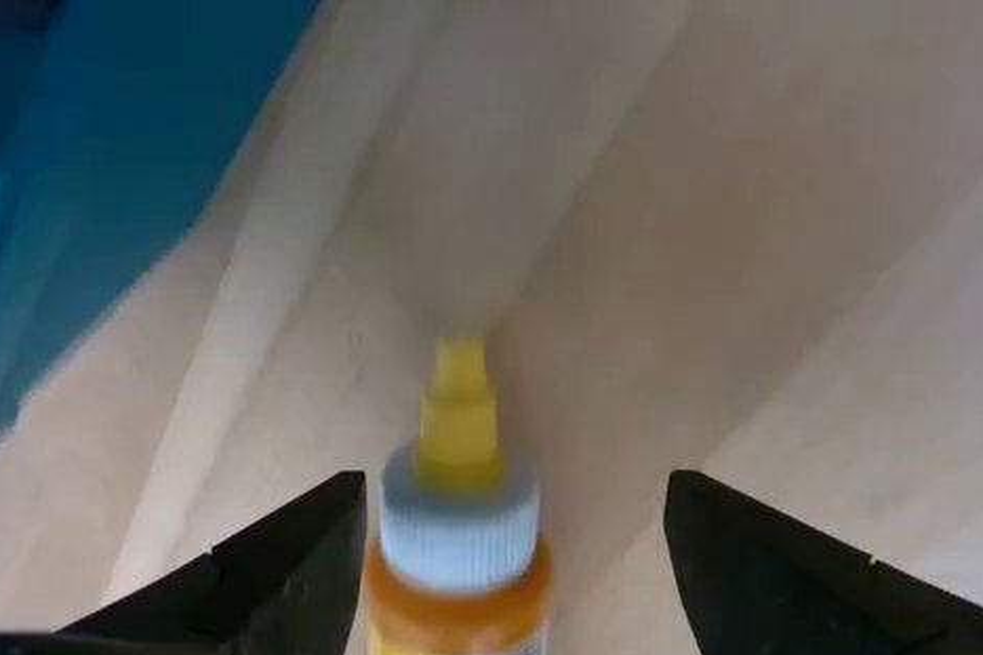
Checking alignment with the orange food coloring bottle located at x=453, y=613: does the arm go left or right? left
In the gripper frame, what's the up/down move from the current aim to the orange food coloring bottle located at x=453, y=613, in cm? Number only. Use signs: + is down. +1.7
